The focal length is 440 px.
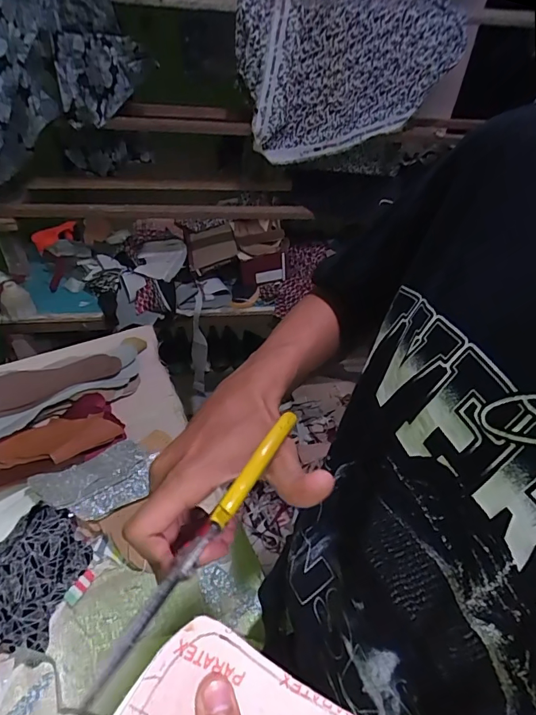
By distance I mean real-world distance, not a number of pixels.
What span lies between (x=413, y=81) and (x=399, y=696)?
3.710 ft

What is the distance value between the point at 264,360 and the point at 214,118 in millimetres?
954

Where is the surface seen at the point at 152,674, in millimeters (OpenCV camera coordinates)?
(-50, 138, 193)

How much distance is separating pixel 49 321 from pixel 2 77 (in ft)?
1.927

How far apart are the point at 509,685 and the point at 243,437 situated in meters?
0.186

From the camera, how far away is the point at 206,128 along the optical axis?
1075mm

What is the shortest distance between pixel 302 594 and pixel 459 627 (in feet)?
0.514

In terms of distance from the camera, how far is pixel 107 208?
3.709ft

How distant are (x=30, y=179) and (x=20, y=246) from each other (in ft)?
0.667

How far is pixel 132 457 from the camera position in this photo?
0.748 m

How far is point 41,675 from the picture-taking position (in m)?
0.562

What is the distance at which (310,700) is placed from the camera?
0.209 m

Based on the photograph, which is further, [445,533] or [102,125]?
[102,125]

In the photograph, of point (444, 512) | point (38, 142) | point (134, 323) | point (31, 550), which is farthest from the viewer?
point (134, 323)

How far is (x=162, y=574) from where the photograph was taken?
0.265 meters

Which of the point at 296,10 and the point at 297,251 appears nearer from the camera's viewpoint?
the point at 296,10

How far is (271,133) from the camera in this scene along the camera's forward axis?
1016 millimetres

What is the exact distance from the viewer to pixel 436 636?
0.257 metres

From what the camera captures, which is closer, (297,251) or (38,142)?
(38,142)

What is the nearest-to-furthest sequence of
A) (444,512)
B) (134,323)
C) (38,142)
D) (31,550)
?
(444,512) → (31,550) → (38,142) → (134,323)

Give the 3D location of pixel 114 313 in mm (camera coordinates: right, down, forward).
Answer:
(-427, -122, 1229)

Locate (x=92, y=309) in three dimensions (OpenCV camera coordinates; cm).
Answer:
(-50.0, -13.6, 125.7)

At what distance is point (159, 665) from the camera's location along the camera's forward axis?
19.6 cm
